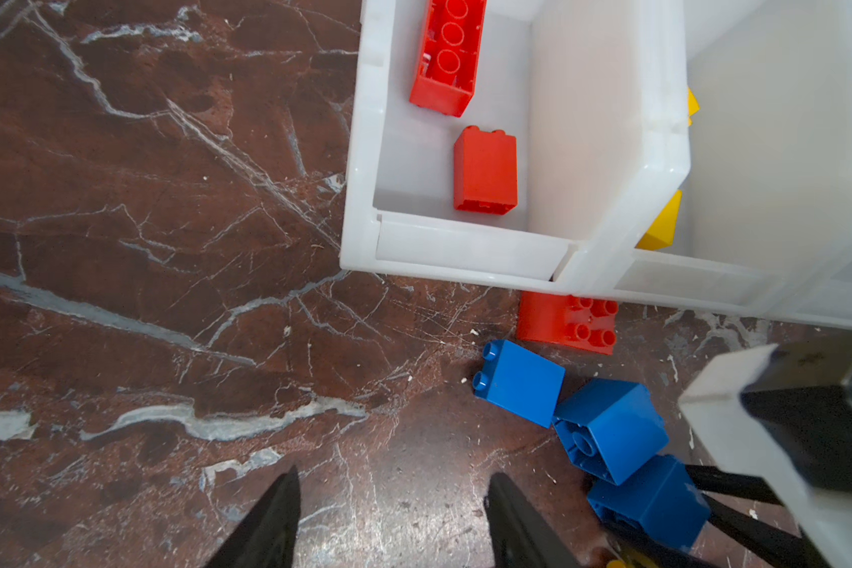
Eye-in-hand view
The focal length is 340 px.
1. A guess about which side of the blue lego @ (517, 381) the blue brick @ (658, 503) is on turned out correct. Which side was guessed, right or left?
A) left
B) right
B
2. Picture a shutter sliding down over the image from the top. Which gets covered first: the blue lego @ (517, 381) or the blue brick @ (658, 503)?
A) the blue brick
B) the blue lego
B
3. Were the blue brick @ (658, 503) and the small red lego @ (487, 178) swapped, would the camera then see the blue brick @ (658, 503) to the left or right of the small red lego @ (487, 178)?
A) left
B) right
A
